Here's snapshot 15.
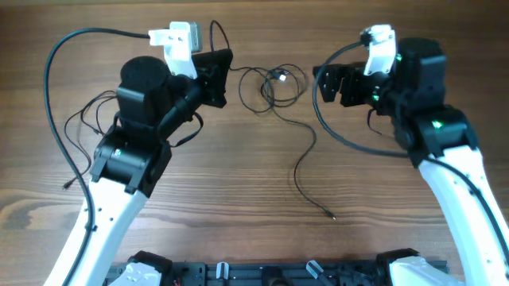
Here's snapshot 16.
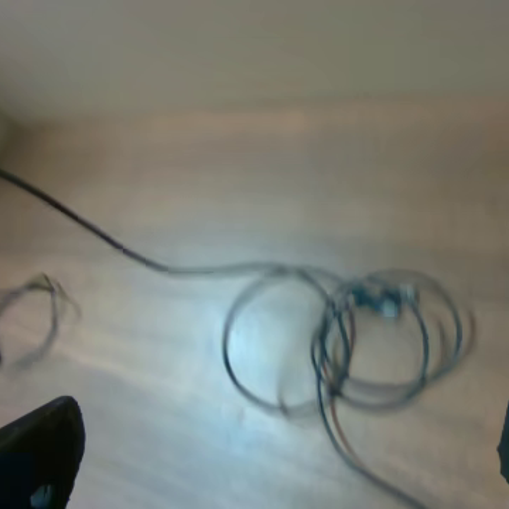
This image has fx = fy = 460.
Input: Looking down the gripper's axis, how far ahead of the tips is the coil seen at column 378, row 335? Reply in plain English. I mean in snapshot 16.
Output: The remaining forward travel before the fingers are even with the coil seen at column 378, row 335 is 0.261 metres.
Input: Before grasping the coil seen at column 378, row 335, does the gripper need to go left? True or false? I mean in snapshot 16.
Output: False.
